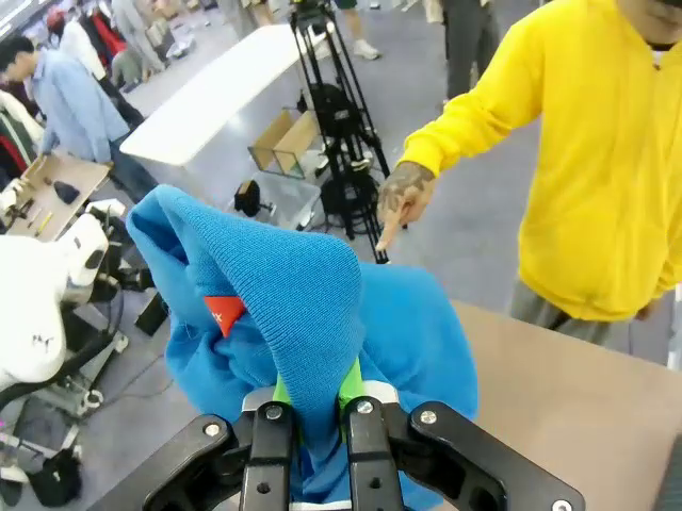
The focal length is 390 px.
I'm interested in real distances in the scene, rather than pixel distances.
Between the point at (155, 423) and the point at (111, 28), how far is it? 5.13 metres
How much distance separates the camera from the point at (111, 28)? 3.93 metres
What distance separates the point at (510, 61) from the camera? 0.57 metres
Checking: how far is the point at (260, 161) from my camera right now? 2.31 metres
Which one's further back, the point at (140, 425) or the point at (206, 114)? the point at (140, 425)
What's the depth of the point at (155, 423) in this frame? 1.78 metres
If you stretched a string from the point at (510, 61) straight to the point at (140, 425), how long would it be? 2.22 metres
